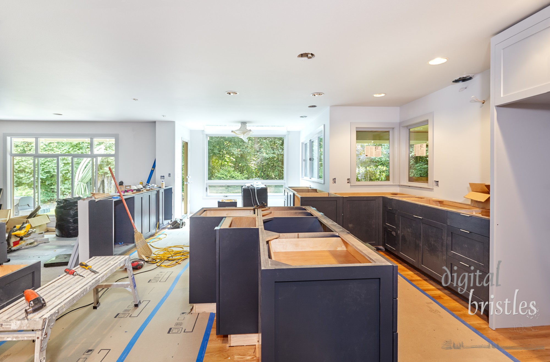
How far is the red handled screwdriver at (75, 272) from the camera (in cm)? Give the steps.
Edge pixels: (64, 270), (84, 276)
Real size across the view ≈ 17.0 cm
Size in the image = √((84 − 64)² + (276 − 270)²) = 21 px
Focal length ≈ 270 px
Depth = focal length × real size / size in the image = 270 × 17.0 / 21 = 218.6 cm
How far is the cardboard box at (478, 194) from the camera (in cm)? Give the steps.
Edge pixels: (478, 183), (478, 207)
Real size across the view ≈ 26.8 cm
Size in the image = 207 − 183 = 24 px
Depth = focal length × real size / size in the image = 270 × 26.8 / 24 = 301.5 cm
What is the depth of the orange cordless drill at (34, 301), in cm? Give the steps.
Edge pixels: (26, 289), (26, 318)
Real size across the view ≈ 17.0 cm
Size in the image = 318 − 289 = 29 px
Depth = focal length × real size / size in the image = 270 × 17.0 / 29 = 158.3 cm
